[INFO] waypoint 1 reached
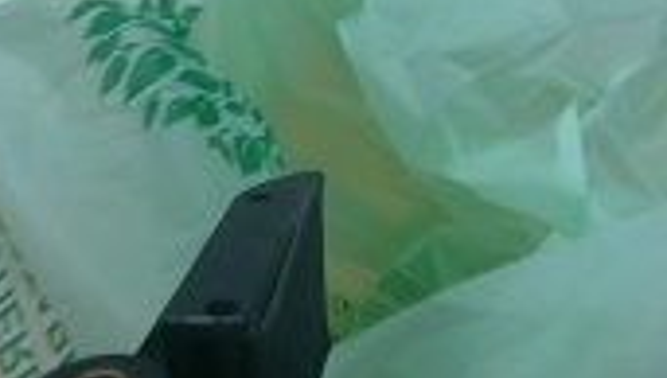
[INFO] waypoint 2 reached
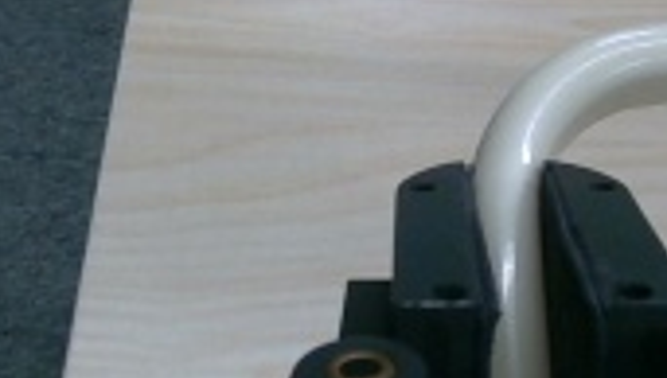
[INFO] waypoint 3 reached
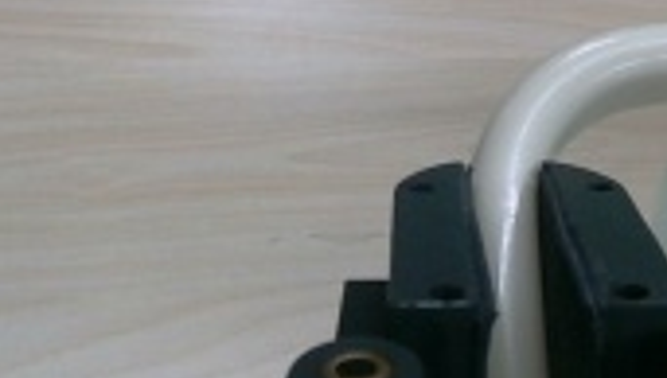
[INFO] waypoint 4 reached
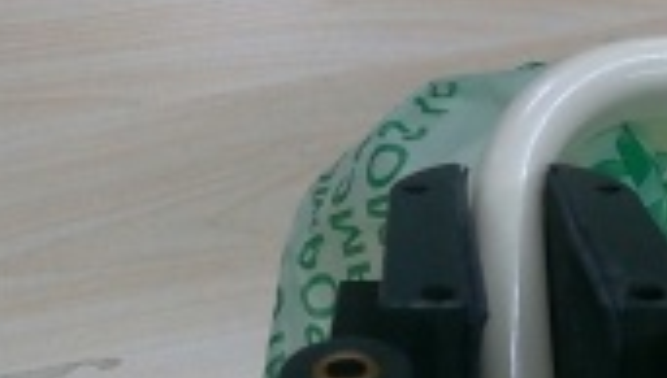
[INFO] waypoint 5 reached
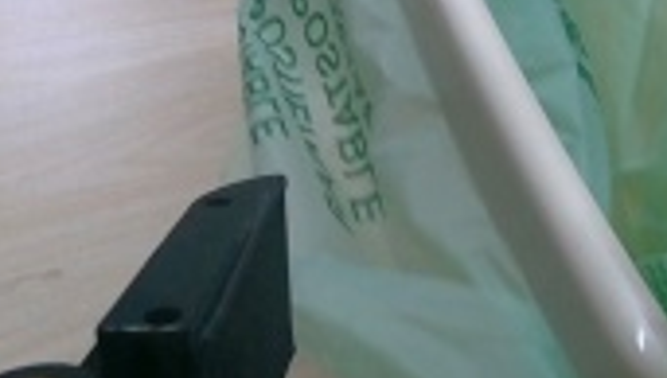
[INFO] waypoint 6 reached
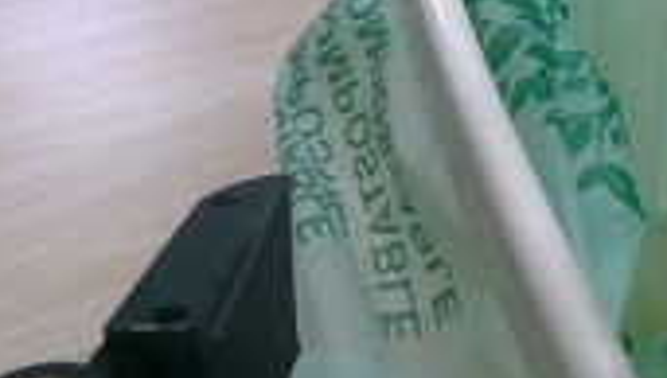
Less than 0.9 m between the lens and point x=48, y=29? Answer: Yes.
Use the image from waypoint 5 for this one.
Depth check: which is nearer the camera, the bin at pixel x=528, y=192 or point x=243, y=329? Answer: point x=243, y=329
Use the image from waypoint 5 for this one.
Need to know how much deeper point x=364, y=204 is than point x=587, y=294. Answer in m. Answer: 0.047
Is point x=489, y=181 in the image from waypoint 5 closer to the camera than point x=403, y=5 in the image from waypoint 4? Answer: Yes.
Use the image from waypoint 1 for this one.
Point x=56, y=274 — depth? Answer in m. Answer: 0.148
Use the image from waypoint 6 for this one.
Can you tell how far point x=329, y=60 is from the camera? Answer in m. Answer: 0.192
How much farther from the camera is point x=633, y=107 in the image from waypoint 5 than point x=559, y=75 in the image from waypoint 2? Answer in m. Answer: 0.128
